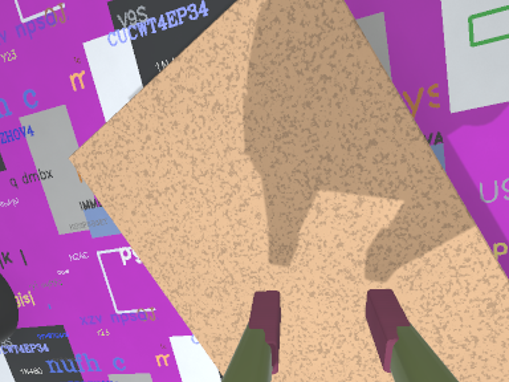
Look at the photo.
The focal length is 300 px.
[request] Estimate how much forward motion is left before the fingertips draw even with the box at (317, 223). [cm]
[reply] 2.6 centimeters
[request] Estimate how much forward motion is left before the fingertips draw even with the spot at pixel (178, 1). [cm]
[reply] 13.2 centimeters
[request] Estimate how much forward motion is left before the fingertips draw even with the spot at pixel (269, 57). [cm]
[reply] 4.1 centimeters
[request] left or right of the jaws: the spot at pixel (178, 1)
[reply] left
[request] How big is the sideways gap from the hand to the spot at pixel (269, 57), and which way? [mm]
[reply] left by 21 millimeters
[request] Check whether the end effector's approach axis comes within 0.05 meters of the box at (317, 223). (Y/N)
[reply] Y
